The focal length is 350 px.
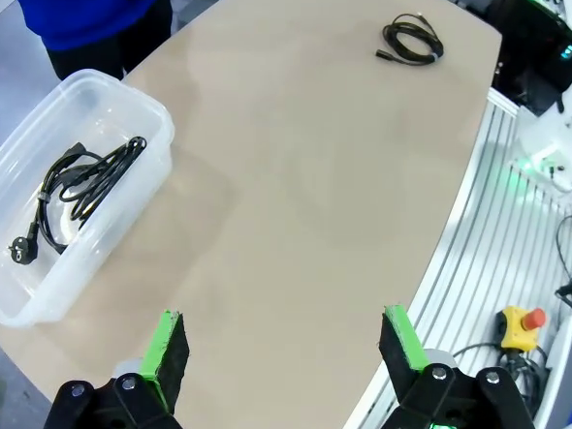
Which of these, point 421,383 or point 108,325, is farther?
point 108,325

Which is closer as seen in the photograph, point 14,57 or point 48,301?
point 48,301

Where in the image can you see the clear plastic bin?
(144, 105)

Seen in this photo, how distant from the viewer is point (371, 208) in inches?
19.78

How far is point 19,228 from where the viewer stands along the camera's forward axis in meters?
0.424

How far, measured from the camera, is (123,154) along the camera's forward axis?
41.7cm

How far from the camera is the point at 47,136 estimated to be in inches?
16.80

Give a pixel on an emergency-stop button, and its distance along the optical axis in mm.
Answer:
(523, 322), 537 mm

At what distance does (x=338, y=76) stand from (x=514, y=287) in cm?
56.2

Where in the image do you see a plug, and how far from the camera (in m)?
[73, 175], 0.444 m

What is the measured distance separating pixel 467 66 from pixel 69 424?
840 mm

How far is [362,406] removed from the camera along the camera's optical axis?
506mm

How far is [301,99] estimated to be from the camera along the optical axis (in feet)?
1.857

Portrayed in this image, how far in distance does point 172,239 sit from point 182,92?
25.9cm

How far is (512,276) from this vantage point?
0.639 meters

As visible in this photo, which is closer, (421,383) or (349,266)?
(421,383)

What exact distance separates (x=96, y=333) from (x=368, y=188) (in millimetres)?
437

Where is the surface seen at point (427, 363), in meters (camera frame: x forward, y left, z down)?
(0.096, -0.044, 0.046)

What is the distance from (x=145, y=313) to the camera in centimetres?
41.9

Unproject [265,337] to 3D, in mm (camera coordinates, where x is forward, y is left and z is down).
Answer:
(424, 26, 154)
